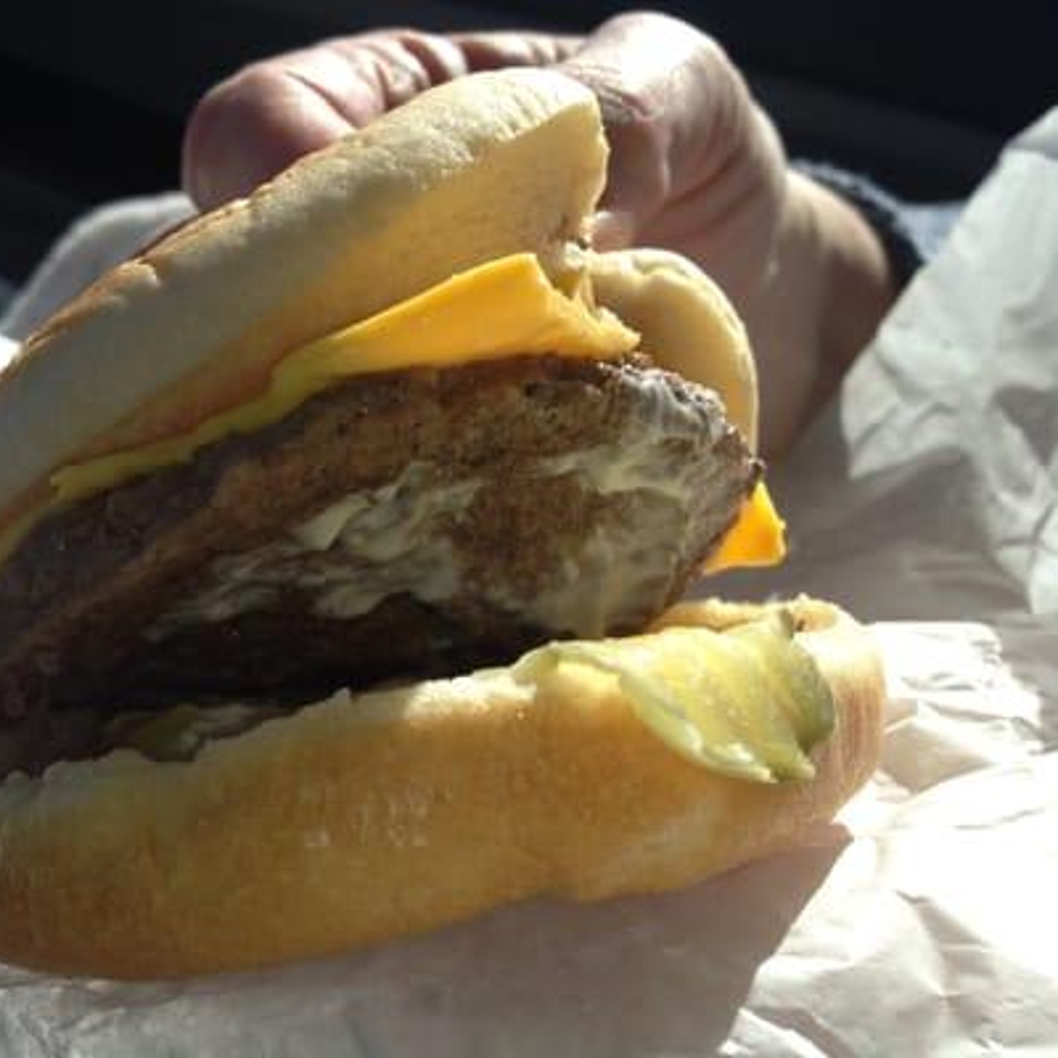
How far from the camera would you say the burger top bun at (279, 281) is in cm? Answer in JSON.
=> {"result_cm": 29.0}
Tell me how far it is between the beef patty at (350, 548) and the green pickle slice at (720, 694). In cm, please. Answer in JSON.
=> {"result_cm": 4.2}
